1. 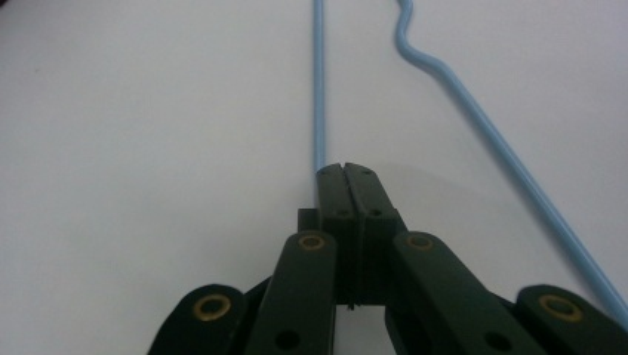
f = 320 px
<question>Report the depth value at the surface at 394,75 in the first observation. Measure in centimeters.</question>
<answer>13.0 cm</answer>
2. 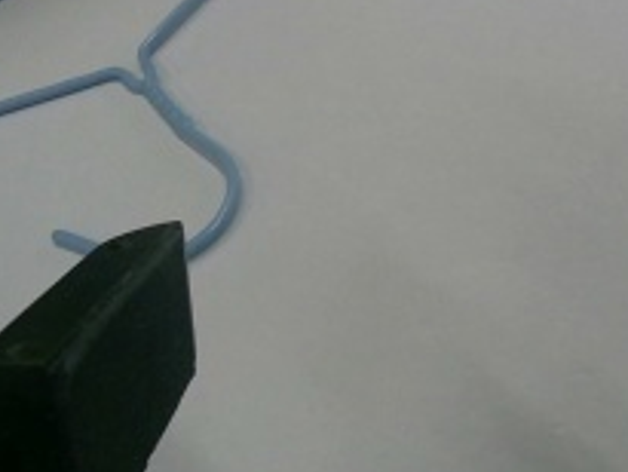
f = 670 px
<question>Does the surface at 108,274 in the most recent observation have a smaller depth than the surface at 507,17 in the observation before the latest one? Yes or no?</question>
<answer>Yes</answer>
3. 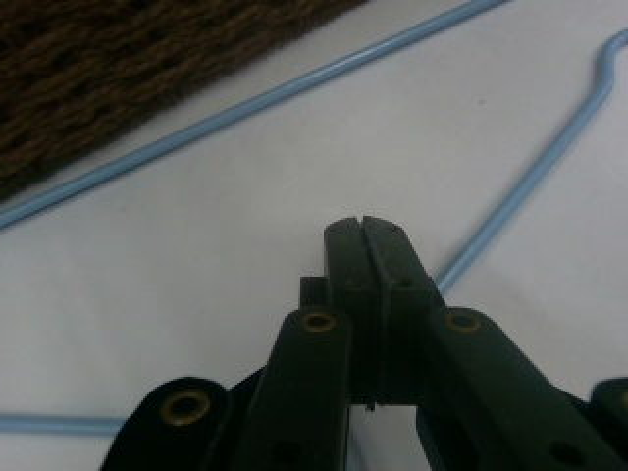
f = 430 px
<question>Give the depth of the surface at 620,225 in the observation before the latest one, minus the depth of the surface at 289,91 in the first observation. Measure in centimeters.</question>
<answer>3.5 cm</answer>
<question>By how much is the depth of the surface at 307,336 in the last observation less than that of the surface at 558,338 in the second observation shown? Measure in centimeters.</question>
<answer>9.4 cm</answer>
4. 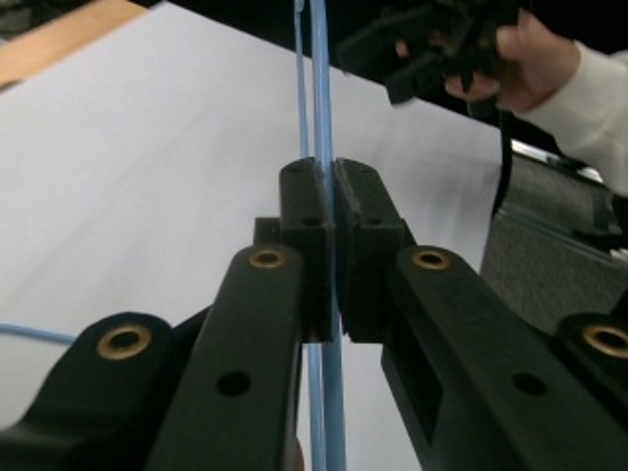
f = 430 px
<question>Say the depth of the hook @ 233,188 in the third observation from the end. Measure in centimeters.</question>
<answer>21.3 cm</answer>
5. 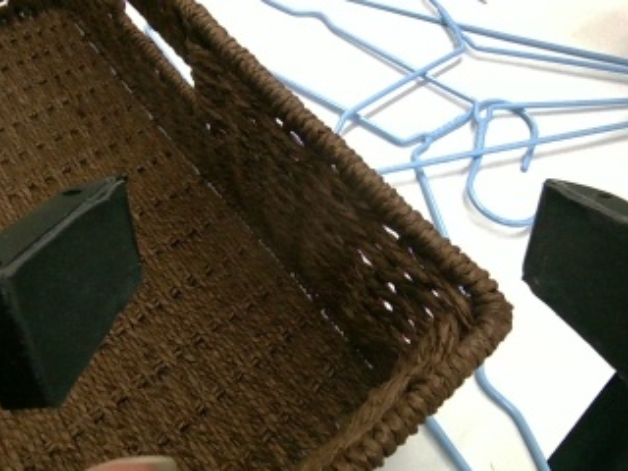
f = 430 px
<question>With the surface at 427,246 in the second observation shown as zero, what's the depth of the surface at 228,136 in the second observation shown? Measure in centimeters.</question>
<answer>4.5 cm</answer>
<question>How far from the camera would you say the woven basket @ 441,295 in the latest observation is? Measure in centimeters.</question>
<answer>11.4 cm</answer>
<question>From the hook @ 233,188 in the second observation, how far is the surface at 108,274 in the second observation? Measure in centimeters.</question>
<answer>12.9 cm</answer>
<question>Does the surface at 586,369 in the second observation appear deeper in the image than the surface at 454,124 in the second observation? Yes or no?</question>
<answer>No</answer>
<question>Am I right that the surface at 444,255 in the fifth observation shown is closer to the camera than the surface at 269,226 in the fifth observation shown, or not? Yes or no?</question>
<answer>Yes</answer>
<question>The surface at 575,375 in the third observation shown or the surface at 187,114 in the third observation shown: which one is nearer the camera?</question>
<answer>The surface at 575,375 in the third observation shown</answer>
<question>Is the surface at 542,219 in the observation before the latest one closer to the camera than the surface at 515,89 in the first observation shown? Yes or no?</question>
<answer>No</answer>
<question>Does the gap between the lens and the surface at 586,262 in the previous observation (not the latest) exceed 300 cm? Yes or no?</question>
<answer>No</answer>
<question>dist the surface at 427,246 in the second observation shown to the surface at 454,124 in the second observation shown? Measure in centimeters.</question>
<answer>4.5 cm</answer>
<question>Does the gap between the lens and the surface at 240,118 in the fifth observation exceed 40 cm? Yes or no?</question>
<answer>No</answer>
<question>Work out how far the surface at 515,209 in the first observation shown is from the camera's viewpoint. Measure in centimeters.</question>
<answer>10.8 cm</answer>
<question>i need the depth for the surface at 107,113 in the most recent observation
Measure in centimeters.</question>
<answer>26.9 cm</answer>
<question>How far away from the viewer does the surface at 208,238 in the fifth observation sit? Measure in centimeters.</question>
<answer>23.2 cm</answer>
